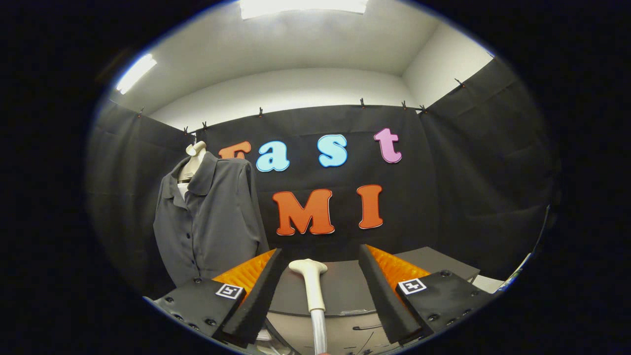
Question: Say how much deeper the spot at column 362, row 103 sits than the spot at column 327, row 294.
Answer: ~34.2 in

Question: The spot at column 298, row 132 and the spot at column 340, row 68: how much farther off is the second one?
Answer: ~32.5 in

Question: Give me the range from the camera to the spot at column 448, row 226.
Answer: ~35.6 in

Question: Depth to the spot at column 284, row 223, please.
Answer: ~40.6 in

Question: Range to the spot at column 230, row 215?
Answer: ~14.2 in

